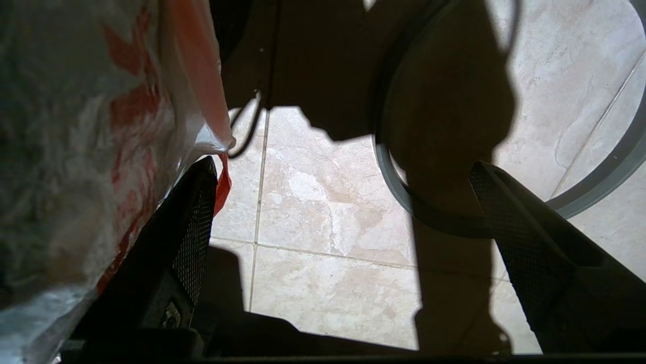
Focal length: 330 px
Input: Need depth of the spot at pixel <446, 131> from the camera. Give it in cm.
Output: I'd say 30.6 centimeters.
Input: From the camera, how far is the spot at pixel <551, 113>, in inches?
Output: Somewhere near 11.6 inches.
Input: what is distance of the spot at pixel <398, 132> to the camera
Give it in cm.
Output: 30.7 centimeters from the camera.
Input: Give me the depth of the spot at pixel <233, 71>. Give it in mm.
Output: Maybe 280 millimeters.
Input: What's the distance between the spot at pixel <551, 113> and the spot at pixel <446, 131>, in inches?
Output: I get 3.8 inches.
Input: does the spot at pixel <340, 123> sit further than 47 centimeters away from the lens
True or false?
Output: False.
